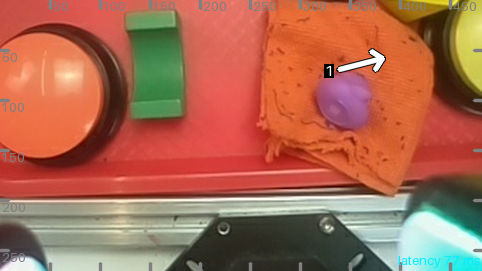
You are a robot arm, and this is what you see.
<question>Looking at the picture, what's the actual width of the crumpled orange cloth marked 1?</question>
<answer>3.9 inches</answer>
